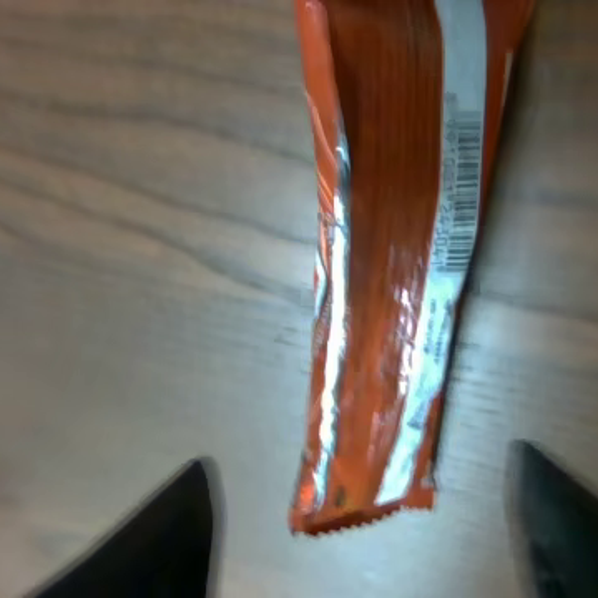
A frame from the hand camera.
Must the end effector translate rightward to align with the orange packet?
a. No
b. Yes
b

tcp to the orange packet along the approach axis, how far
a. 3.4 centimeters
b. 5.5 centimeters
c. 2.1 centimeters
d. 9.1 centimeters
a

